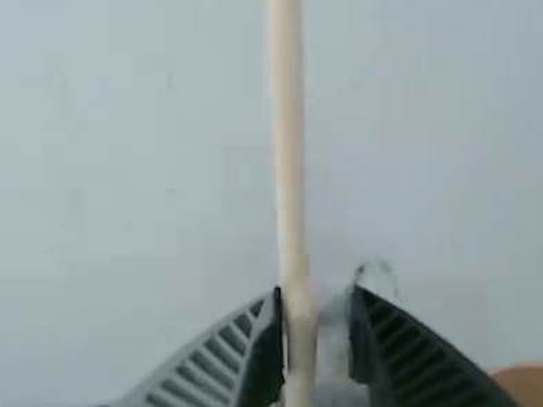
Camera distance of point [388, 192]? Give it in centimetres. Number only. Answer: 33.8
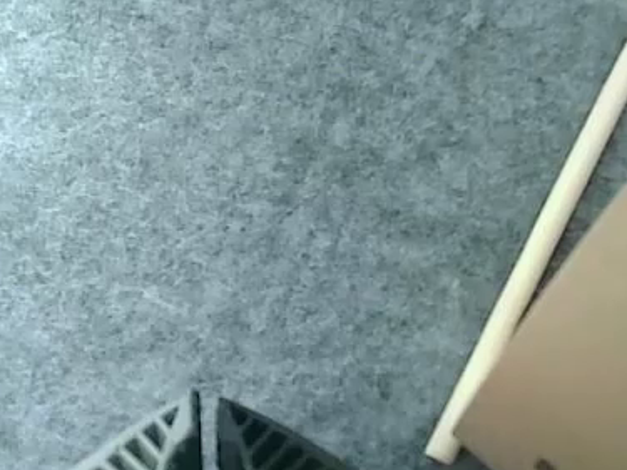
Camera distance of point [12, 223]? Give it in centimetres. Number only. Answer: 16.5
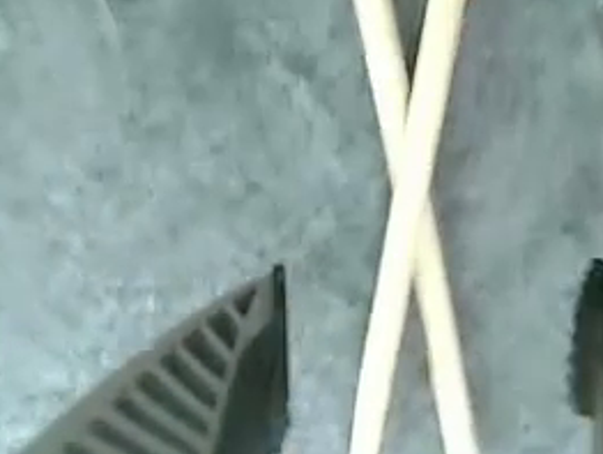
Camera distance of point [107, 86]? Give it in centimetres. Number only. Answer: 17.0
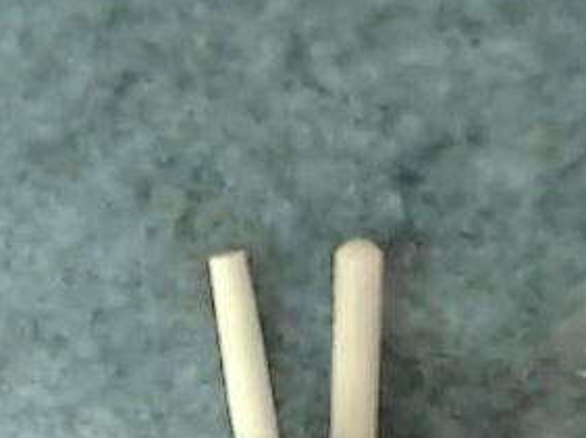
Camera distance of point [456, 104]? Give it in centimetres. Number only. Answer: 10.6
